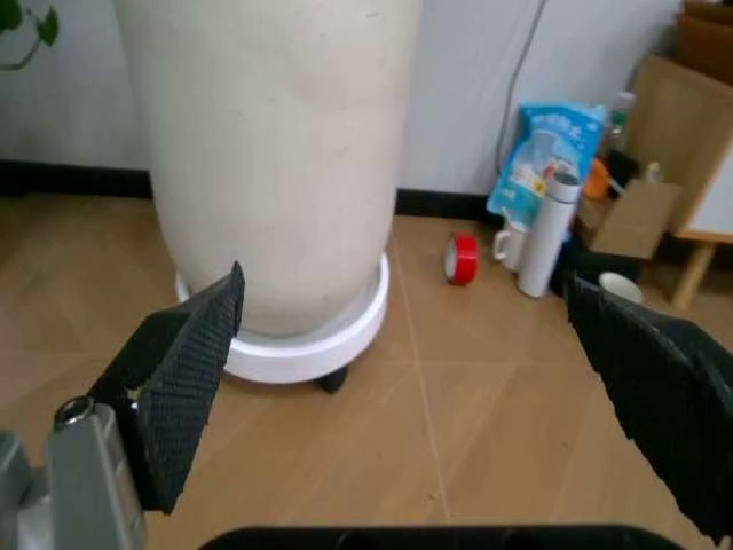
- the spot at pixel (310, 329) depth value: 58.3 centimetres
- the spot at pixel (454, 244) observed depth: 87.9 centimetres
- deeper of the spot at pixel (552, 195) and the spot at pixel (274, 284): The spot at pixel (552, 195)
- deeper object, the spot at pixel (340, 285) vs the spot at pixel (127, 95): The spot at pixel (127, 95)
- distance from camera to the spot at pixel (116, 272): 80.6 centimetres
- Euclidean the spot at pixel (552, 195)–the spot at pixel (454, 244): 22.5 centimetres
